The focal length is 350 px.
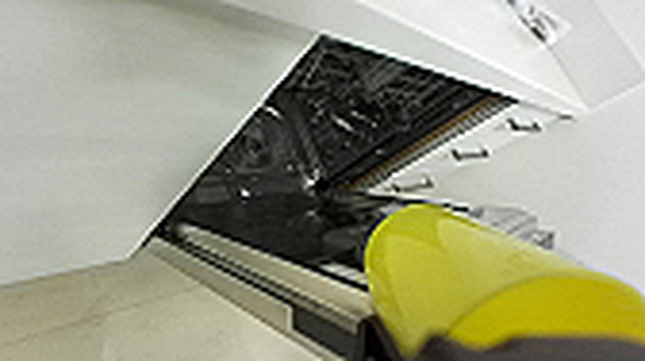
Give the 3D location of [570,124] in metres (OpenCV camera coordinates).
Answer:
(0.803, -0.181, 1.128)

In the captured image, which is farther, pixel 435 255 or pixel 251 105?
pixel 251 105

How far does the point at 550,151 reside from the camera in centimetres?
116.9

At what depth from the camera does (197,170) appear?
58.2 cm

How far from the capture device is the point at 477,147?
3.702ft

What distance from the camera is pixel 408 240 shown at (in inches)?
5.99

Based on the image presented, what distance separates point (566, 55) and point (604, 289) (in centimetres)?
131.3

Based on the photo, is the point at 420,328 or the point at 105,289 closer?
the point at 420,328

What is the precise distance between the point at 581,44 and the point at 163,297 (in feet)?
4.784

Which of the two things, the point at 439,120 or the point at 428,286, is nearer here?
the point at 428,286

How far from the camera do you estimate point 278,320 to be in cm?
40.4

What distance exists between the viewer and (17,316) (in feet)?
2.468

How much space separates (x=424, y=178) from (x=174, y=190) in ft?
3.145

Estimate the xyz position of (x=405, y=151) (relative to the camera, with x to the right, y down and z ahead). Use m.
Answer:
(0.238, -0.084, 1.005)

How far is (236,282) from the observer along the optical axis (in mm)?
479

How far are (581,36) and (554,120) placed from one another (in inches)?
10.50

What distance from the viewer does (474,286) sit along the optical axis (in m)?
0.112
